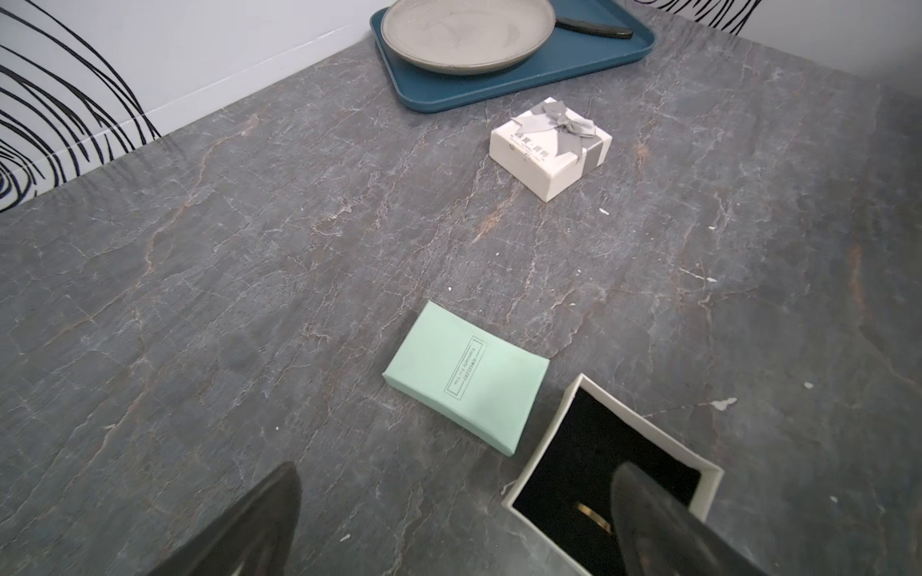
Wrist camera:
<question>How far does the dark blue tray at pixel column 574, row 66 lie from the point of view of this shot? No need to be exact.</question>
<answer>About 35 centimeters.</answer>
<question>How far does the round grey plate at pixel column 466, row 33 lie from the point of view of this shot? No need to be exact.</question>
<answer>About 39 centimeters.</answer>
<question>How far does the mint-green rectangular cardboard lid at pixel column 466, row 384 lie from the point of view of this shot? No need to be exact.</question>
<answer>About 18 centimeters.</answer>
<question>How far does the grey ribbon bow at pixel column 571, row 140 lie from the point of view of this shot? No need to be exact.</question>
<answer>About 27 centimeters.</answer>
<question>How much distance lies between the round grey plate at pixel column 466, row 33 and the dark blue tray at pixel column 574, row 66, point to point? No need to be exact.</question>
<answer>About 14 centimeters.</answer>
